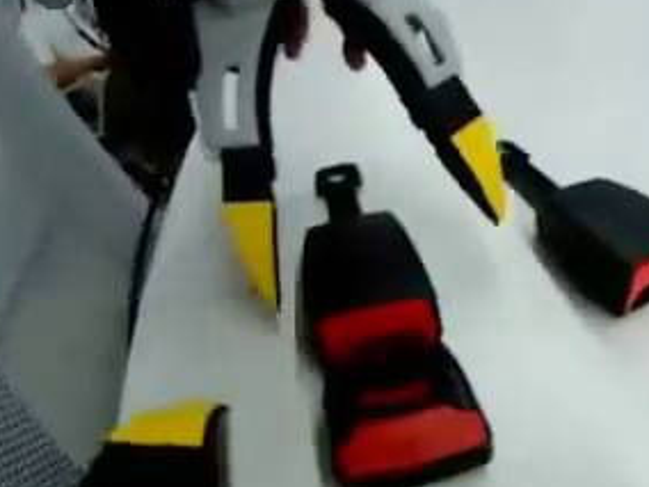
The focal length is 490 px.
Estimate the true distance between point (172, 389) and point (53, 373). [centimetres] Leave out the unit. 6.1
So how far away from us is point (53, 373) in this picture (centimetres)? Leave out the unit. 19.4
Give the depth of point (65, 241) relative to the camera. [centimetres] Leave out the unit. 23.4
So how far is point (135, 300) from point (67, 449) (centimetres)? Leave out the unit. 9.8
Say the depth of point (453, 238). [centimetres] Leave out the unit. 24.0
